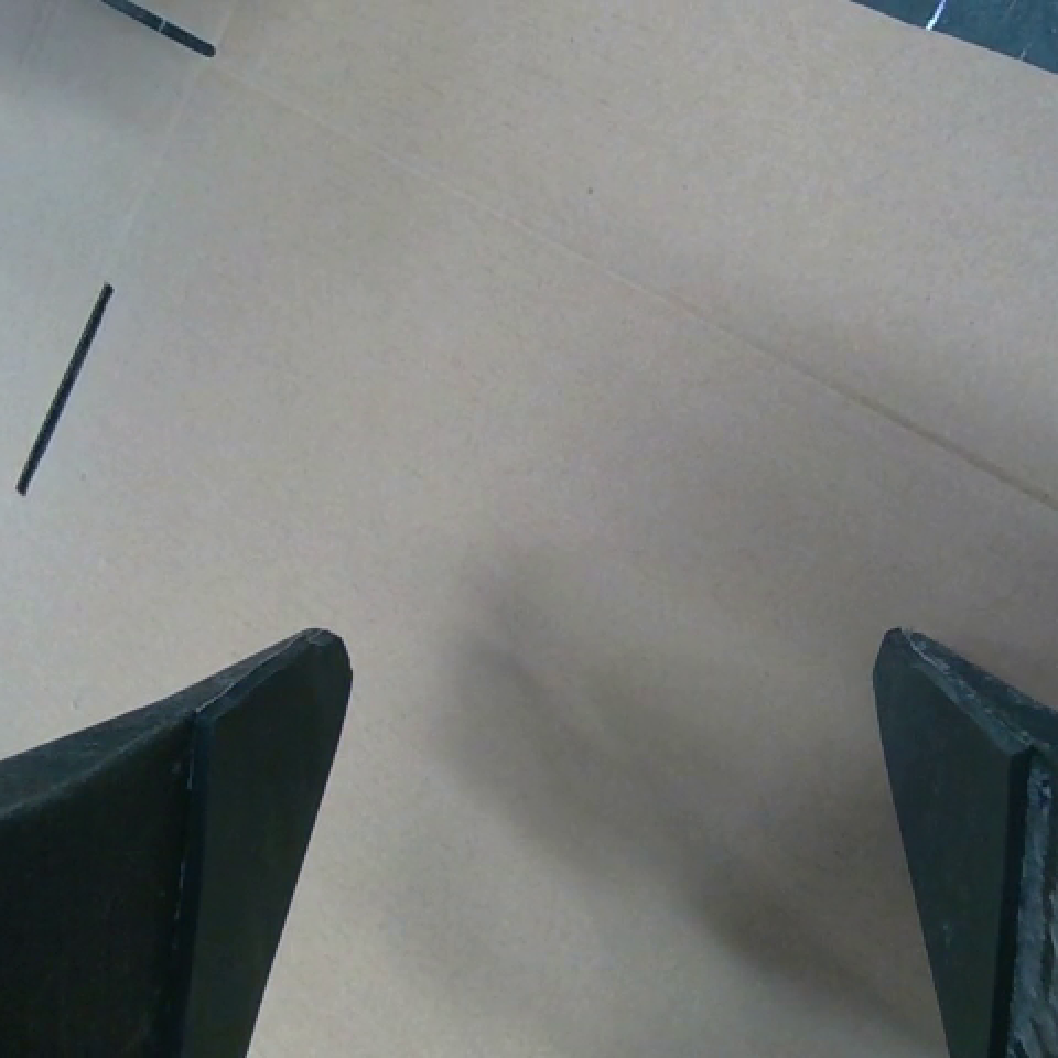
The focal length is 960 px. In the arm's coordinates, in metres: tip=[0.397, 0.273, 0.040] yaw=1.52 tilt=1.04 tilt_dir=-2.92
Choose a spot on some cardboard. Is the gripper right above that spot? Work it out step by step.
Cardboard: at (688, 340)
Where the gripper would land: (664, 650)
Gap right in the image ~ 0.006 m
Gap up in the image ~ 0.055 m
Image right, in the arm's axes = (cos(yaw), sin(yaw)) = (cos(1.52), sin(1.52)) = (0.051, 0.999)
Image up, in the arm's axes = (-sin(yaw), cos(yaw)) = (-0.999, 0.051)
Move = gap right * image right + gap up * image up = 0.006 * (0.051, 0.999) + 0.055 * (-0.999, 0.051) = (-0.055, 0.009) m
Target = tip + move = (0.397, 0.273) + (-0.055, 0.009) = (0.342, 0.282) m
Distance to move = sqrt((-0.055)**2 + 0.009**2) = 0.056 m
Lined up (within 0.02 m)? 0.056 >= 0.02, so no
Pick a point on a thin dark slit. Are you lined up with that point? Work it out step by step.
Thin dark slit: at (98, 314)
Where the gripper would land: (664, 650)
Gap right in the image ~ -0.151 m
Gap up in the image ~ 0.084 m
Image right, in the arm's axes = (cos(yaw), sin(yaw)) = (cos(1.52), sin(1.52)) = (0.051, 0.999)
Image up, in the arm's axes = (-sin(yaw), cos(yaw)) = (-0.999, 0.051)
Move = gap right * image right + gap up * image up = -0.151 * (0.051, 0.999) + 0.084 * (-0.999, 0.051) = (-0.092, -0.147) m
Target = tip + move = (0.397, 0.273) + (-0.092, -0.147) = (0.305, 0.126) m
Distance to move = sqrt((-0.092)**2 + (-0.147)**2) = 0.173 m
Lined up (within 0.02 m)? 0.173 >= 0.02, so no
